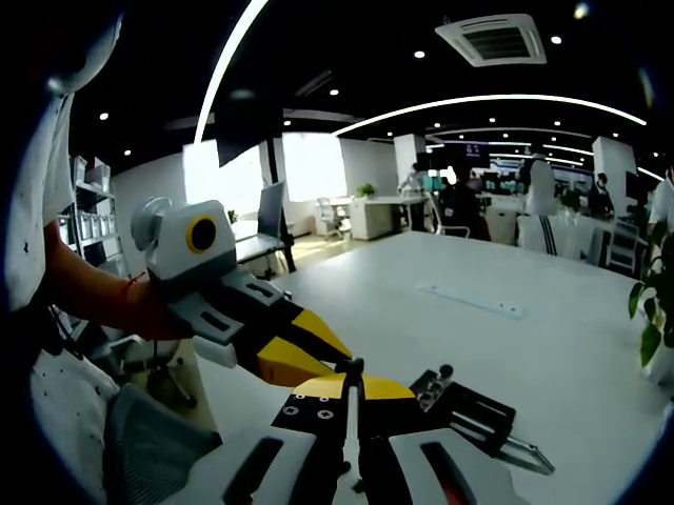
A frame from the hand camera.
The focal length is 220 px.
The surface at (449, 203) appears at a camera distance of 215 cm.
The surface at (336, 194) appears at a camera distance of 533 cm.
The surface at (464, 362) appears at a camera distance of 32 cm.
